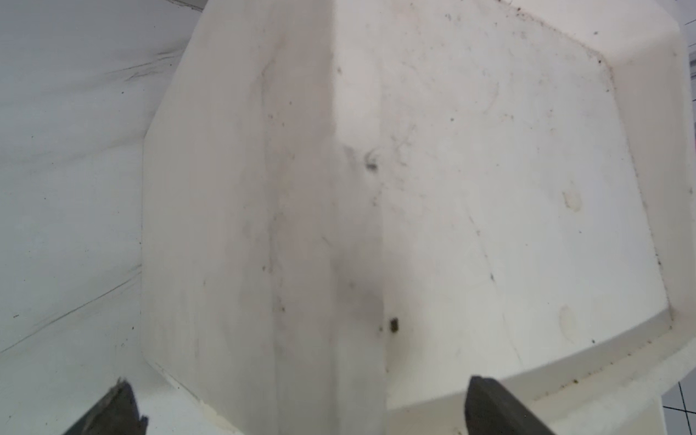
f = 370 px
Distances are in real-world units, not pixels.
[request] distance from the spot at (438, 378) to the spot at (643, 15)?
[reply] Straight line: 229 mm.
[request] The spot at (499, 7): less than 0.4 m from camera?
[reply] Yes
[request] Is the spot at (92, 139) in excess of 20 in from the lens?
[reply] No
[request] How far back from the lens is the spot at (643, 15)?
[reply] I'd say 224 mm.
